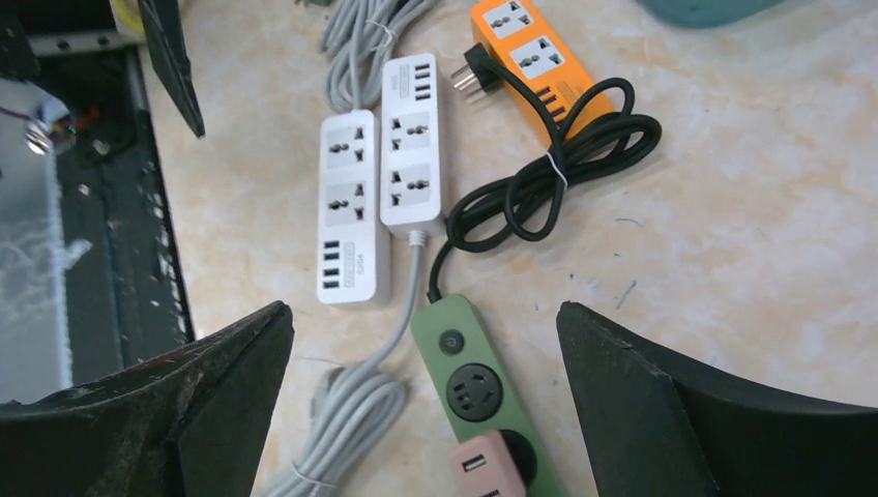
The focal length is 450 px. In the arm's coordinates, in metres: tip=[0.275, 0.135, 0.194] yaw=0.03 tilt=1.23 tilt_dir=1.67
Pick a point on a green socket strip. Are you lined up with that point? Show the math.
Green socket strip: at (483, 404)
Where the gripper would land if lowered straight down: (478, 364)
Offset right in the picture ≈ 0.002 m
Offset up in the picture ≈ -0.024 m
Picture right, in the arm's axes = (cos(yaw), sin(yaw)) = (cos(0.03), sin(0.03)) = (1.000, 0.030)
Picture up, in the arm's axes = (-sin(yaw), cos(yaw)) = (-0.030, 1.000)
Move = offset right × picture right + offset up × picture up = 0.002 × (1.000, 0.030) + (-0.024) × (-0.030, 1.000) = (0.003, -0.024) m
Goal = tip + move = (0.275, 0.135) + (0.003, -0.024) = (0.278, 0.111) m
Length of the move = √(0.003² + (-0.024)²) = 0.024 m
Lined up (within 0.02 m)? 0.024 ≥ 0.02, so no
